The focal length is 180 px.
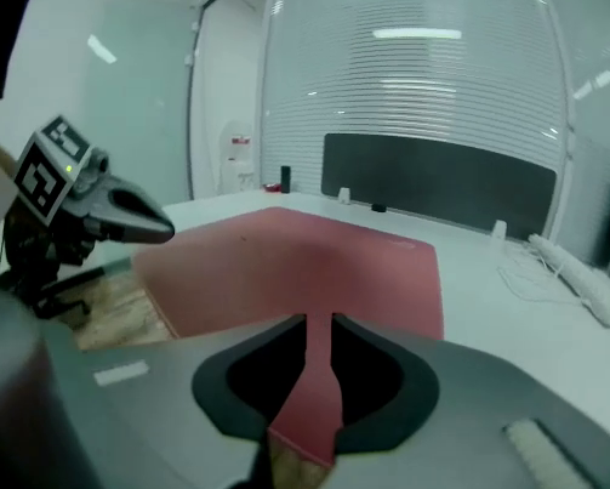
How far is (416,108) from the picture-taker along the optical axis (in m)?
0.426

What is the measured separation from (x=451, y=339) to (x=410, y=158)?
51.5cm

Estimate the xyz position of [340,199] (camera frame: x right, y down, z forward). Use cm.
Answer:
(12.8, -16.3, 64.6)

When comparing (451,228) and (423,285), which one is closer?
(423,285)

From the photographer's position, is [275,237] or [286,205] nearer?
[275,237]

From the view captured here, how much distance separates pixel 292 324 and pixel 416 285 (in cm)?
19.0

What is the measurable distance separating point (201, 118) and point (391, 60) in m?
1.819

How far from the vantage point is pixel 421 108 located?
16.46 inches

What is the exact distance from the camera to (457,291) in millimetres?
214

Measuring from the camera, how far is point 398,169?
50.4 cm

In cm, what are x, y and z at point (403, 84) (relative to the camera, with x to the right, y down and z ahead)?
(31.2, -51.3, 41.4)

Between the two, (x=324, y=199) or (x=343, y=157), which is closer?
(x=343, y=157)

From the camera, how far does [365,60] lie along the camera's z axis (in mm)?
437

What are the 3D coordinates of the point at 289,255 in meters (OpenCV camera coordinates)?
(-0.024, 0.017, 0.277)

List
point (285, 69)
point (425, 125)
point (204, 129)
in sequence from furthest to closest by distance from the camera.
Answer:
point (204, 129)
point (285, 69)
point (425, 125)

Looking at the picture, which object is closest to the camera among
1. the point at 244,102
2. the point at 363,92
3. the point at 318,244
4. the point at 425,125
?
the point at 318,244

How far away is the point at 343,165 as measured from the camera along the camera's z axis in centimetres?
60.1

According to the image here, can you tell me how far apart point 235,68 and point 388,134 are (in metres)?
2.092

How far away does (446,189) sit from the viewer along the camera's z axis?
1.450ft

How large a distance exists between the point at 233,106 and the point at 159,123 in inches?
36.00

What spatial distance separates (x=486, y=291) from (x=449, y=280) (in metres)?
0.065

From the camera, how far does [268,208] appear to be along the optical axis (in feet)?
1.732

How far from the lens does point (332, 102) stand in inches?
22.26
